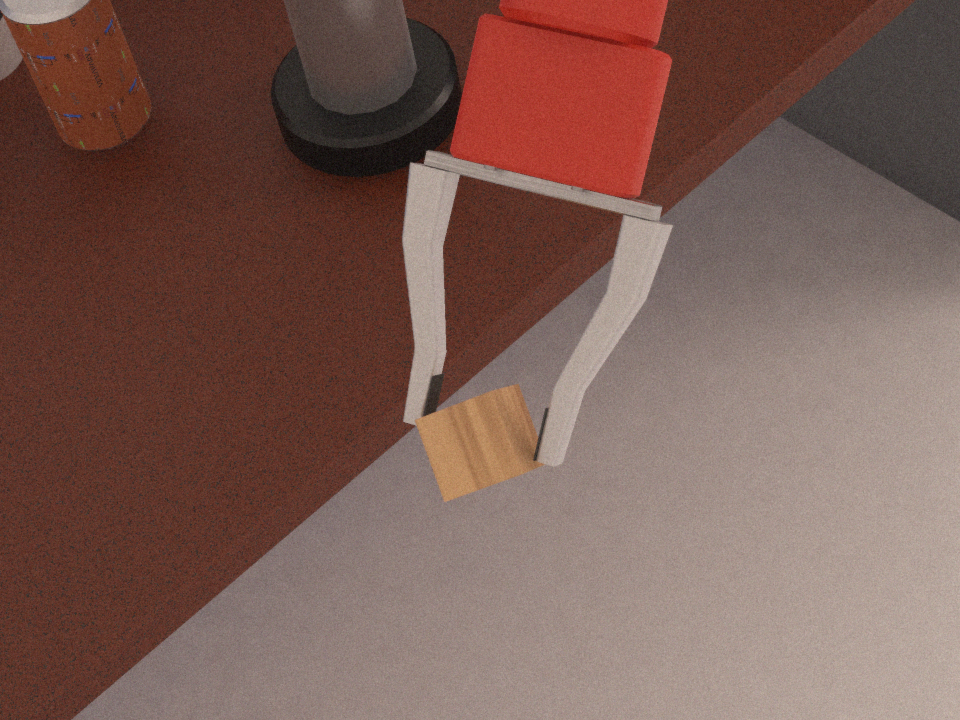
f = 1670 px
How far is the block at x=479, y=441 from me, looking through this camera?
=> 0.608 m
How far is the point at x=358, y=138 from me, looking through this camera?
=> 1.056 m
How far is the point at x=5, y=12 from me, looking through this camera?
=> 1.044 m
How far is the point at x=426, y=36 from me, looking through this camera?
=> 1.104 m
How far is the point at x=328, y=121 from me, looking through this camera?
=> 1.069 m
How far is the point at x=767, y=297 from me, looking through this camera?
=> 1.750 m
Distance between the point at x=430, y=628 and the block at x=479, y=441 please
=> 0.988 m
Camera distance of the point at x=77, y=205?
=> 1.103 m
